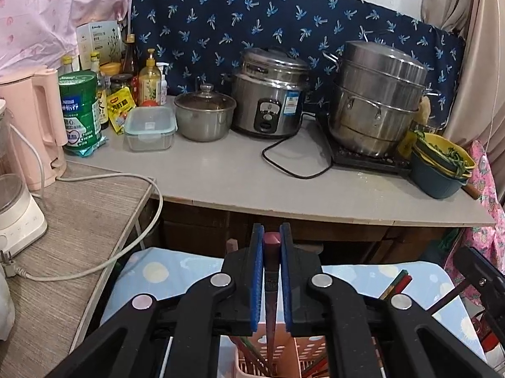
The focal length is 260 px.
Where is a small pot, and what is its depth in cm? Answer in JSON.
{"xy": [204, 114], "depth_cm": 68.9}
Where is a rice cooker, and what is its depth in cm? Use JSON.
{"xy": [269, 89], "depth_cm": 72.0}
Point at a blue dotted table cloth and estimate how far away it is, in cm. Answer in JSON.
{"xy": [165, 274], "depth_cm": 38.9}
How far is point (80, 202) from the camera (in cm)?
39.3
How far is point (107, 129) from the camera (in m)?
0.700
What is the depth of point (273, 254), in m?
0.104
